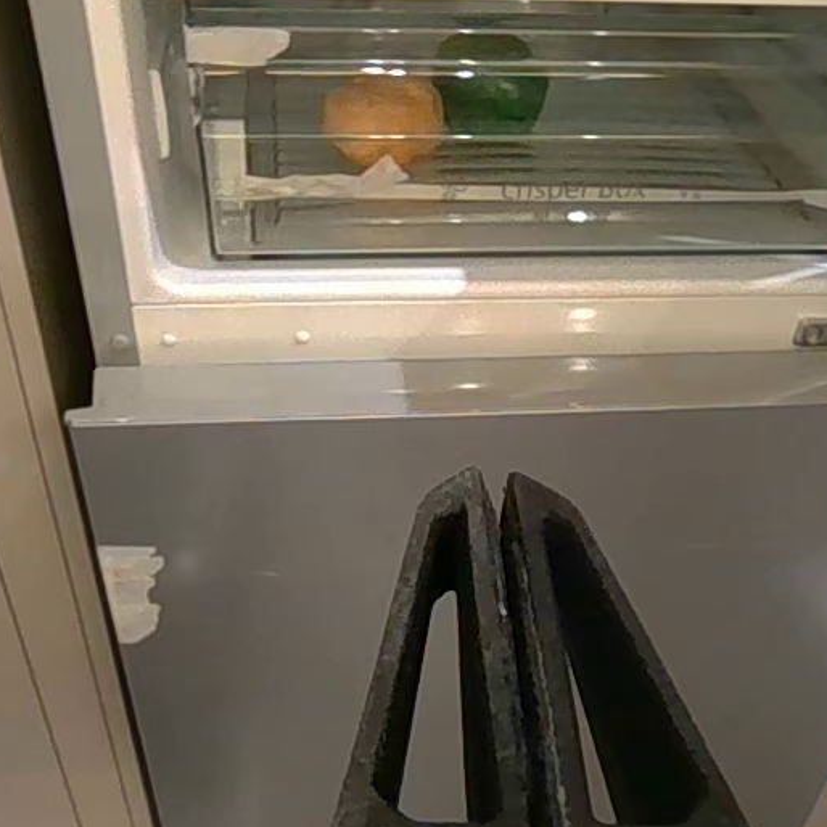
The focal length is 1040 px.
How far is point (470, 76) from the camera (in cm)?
60.7
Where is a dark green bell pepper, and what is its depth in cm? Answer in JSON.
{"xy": [493, 89], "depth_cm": 61.5}
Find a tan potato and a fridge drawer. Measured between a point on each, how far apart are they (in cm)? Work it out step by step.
Tan potato: pixel (382, 118), depth ≈ 61.4 cm
Fridge drawer: pixel (563, 209), depth ≈ 66.9 cm
Difference across the image ≈ 12.1 cm
Depth difference = 66.9 - 61.4 = 5.5 cm
Straight-line distance = √(difference across the image² + depth difference²) = √(12.1² + 5.5²) = 13.3 cm
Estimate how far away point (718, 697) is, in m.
0.868
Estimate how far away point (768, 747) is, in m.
0.931
